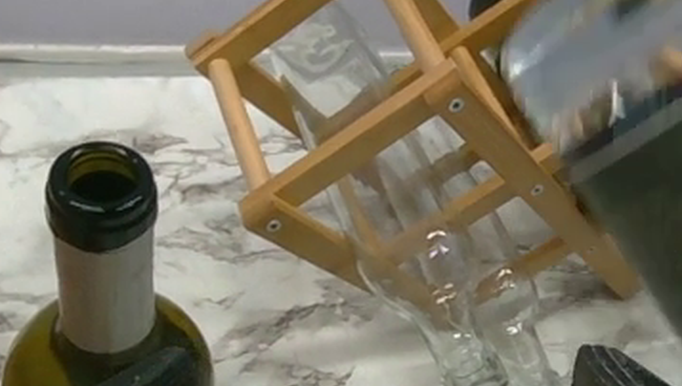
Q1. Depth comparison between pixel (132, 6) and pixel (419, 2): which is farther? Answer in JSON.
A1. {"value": "pixel (132, 6)"}

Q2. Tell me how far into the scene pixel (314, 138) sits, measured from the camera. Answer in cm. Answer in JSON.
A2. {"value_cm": 49.1}

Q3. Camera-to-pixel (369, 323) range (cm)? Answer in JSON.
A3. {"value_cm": 56.4}

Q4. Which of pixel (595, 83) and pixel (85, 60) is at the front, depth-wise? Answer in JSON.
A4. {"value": "pixel (595, 83)"}

